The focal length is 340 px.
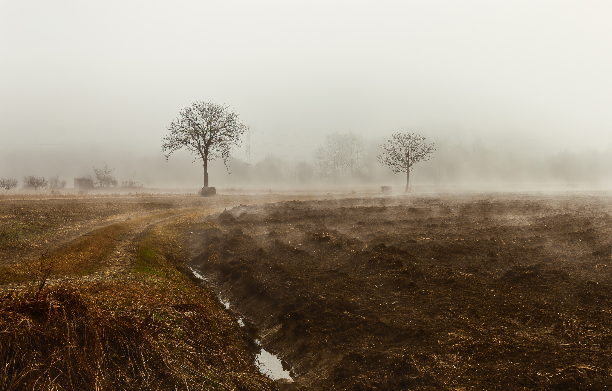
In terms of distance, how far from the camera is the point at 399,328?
6.21m

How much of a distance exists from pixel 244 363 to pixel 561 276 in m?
7.34

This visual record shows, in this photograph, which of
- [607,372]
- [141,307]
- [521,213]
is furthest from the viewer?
[521,213]

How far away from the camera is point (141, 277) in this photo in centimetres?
888

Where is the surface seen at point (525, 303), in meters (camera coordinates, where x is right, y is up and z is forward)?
(4.28, -2.10, 6.55)

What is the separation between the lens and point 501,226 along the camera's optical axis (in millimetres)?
16188

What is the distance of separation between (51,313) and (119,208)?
24.2 meters

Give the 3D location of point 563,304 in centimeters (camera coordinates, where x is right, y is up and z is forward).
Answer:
(484, -205, 633)

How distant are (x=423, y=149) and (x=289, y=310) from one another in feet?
167

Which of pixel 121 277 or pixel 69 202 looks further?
pixel 69 202

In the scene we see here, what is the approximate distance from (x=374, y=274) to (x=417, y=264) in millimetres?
1484

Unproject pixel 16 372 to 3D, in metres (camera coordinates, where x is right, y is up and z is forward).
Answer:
(-2.99, -1.82, 3.47)

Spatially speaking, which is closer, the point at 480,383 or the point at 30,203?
the point at 480,383

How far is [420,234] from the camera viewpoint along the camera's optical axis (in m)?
14.7

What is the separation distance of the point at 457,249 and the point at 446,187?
6645 centimetres

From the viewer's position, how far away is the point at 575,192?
153 feet

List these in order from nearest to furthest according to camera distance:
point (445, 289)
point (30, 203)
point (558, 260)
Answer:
point (445, 289), point (558, 260), point (30, 203)

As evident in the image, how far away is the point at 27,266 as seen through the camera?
339 inches

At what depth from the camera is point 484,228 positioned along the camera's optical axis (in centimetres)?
1555

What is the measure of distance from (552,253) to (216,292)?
10.7m

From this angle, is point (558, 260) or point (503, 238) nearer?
point (558, 260)

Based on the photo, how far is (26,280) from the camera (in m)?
7.80

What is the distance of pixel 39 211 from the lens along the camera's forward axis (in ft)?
65.9
